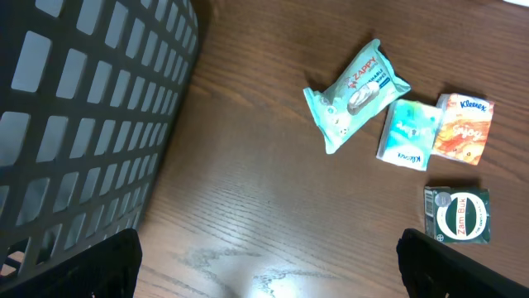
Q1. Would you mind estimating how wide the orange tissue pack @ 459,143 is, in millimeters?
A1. 49 millimeters

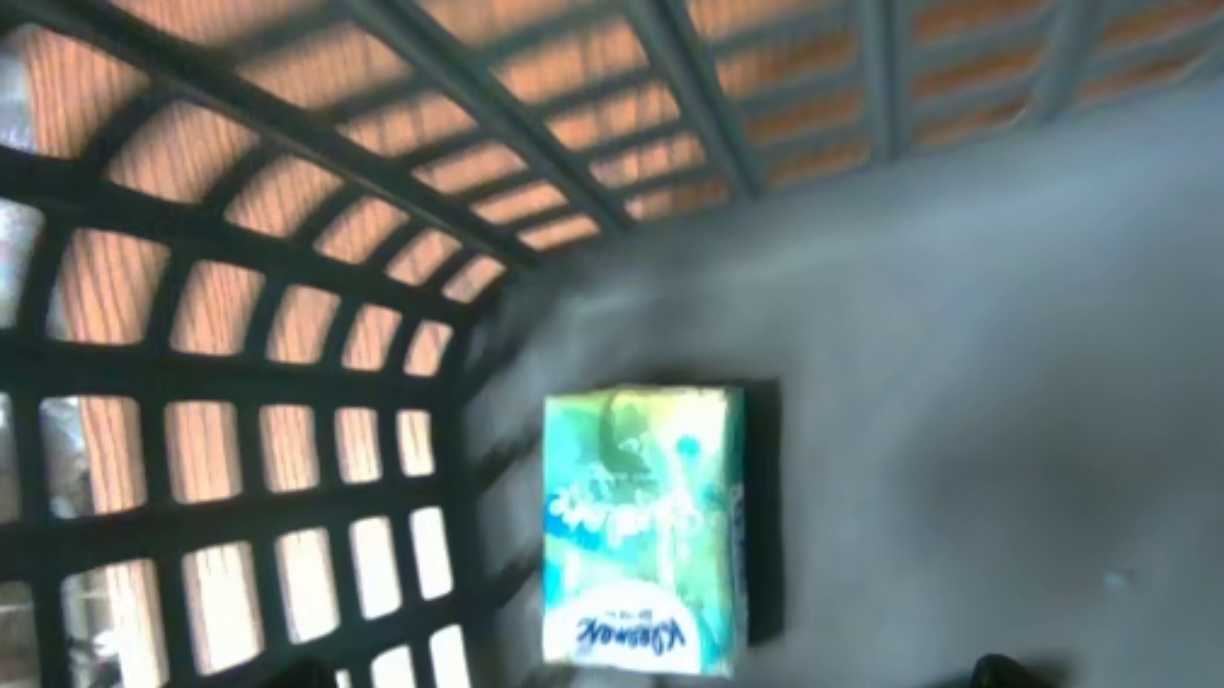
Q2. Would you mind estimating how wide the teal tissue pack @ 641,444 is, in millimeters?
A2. 53 millimeters

